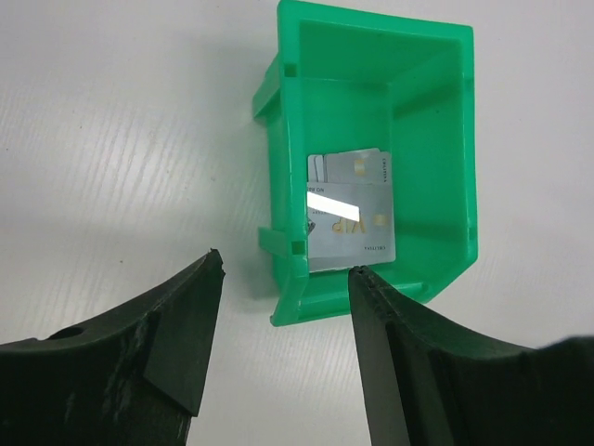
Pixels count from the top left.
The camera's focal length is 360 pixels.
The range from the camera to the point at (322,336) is 27.8 centimeters.
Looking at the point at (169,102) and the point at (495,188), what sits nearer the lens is the point at (169,102).
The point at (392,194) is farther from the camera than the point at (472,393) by 24.0 centimeters.
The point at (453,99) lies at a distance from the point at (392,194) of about 8.8 centimeters.
